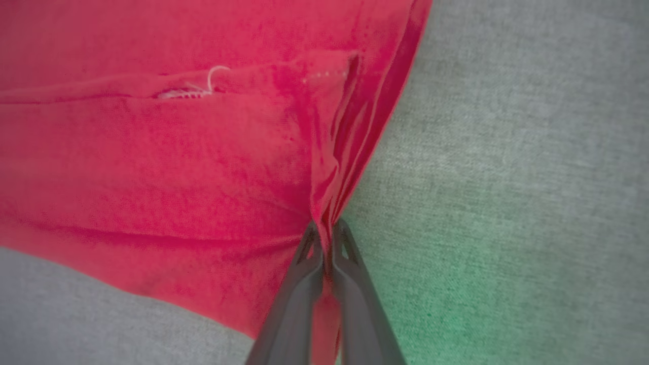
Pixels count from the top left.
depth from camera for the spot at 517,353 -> approximately 8.9 centimetres
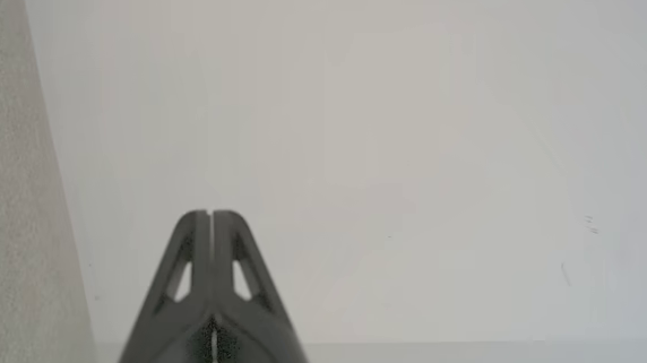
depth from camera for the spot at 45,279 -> approximately 37.1 centimetres
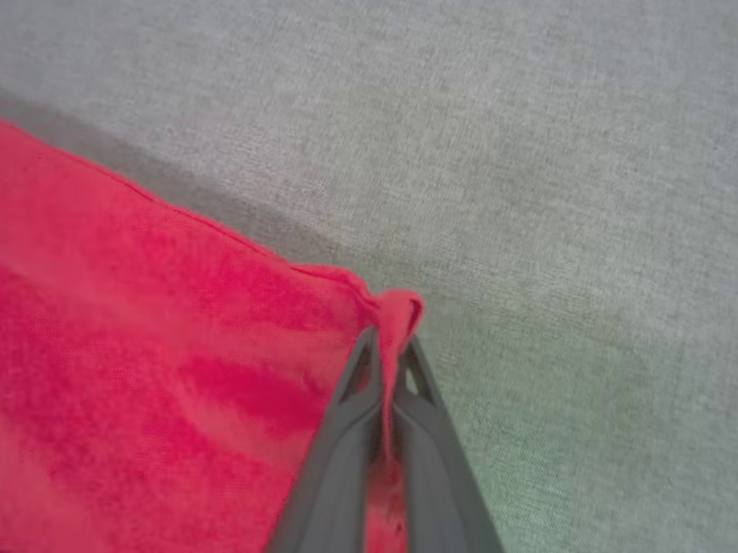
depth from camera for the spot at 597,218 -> approximately 15.5 centimetres
